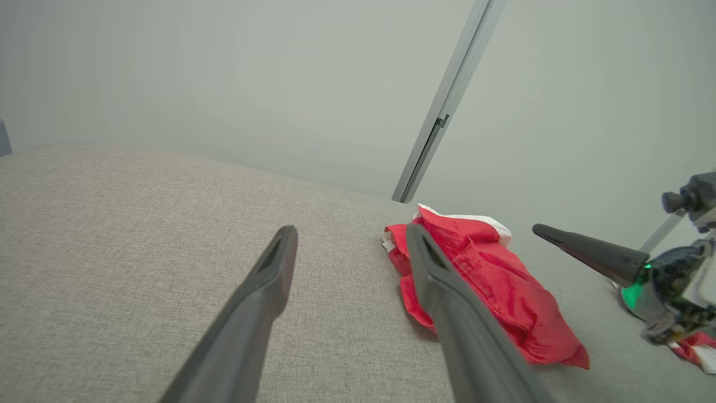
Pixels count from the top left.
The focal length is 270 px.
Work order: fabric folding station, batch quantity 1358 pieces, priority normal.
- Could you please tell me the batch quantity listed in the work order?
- 1358 pieces
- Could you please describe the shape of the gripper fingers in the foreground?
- Long, narrow and tapered
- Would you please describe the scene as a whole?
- Two dark gripper fingers reach over a flat, grey-beige textured surface, with a crumpled red and white piece of fabric lying near the right finger. Another robotic arm with a dark, pointed tip comes in from the right, and there is a pale wall behind with a slanted metallic strip.
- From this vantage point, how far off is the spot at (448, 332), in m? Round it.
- It's 0.07 meters away.
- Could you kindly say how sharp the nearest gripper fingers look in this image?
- Slightly blurry, out of focus
